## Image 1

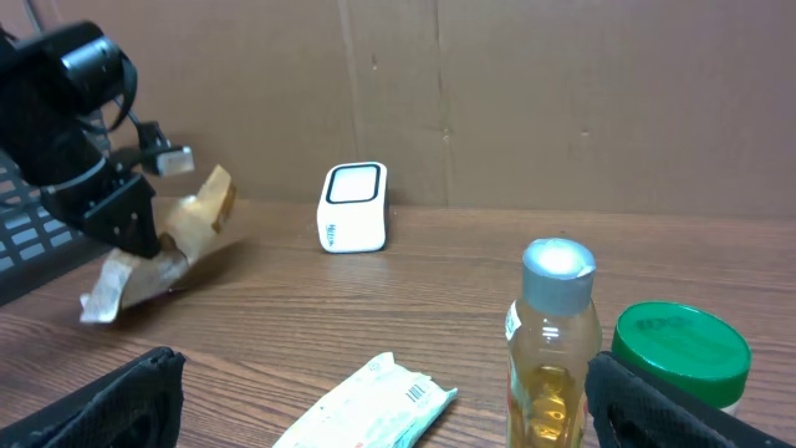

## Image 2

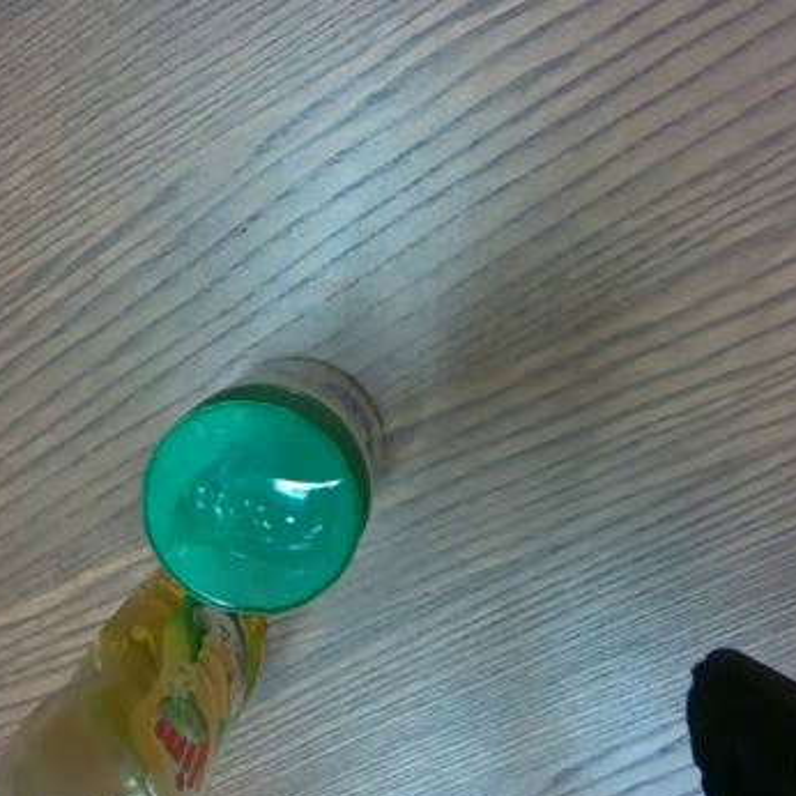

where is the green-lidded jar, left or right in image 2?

left

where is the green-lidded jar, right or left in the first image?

right

